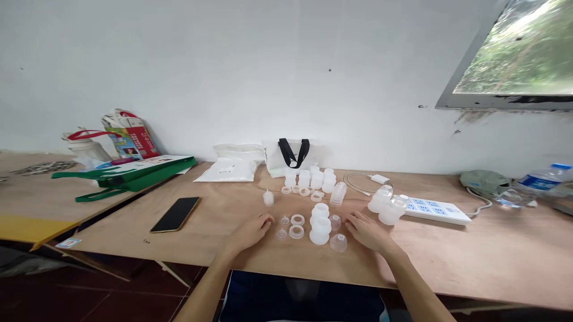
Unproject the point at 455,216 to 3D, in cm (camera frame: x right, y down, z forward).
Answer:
(54.1, 23.3, 46.9)

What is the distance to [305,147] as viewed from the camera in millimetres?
605

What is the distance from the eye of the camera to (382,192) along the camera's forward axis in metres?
0.465

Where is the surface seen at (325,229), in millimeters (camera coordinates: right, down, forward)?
(86, 219, 355)

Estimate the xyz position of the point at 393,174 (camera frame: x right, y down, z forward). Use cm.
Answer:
(55.0, 8.8, 76.3)

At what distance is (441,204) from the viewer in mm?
514

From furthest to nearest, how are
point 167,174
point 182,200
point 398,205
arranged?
point 167,174, point 182,200, point 398,205

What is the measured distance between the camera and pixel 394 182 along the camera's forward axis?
26.92 inches

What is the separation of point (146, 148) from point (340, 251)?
109.7 cm

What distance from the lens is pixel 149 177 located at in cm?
64.7

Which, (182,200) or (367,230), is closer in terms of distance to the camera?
(367,230)

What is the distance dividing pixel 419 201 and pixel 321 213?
419 millimetres

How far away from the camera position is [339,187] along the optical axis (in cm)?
50.4

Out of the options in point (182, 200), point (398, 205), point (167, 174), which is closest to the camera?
point (398, 205)

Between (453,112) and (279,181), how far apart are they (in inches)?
34.17

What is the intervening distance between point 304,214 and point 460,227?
0.496 meters

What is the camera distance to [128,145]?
2.398 ft

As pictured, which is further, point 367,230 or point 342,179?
point 342,179

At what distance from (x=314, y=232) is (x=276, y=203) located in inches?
8.37

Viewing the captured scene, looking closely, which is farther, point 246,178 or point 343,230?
point 246,178

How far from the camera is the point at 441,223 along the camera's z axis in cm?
46.1

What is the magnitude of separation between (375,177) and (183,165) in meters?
1.041

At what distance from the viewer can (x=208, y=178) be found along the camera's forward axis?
0.666 metres
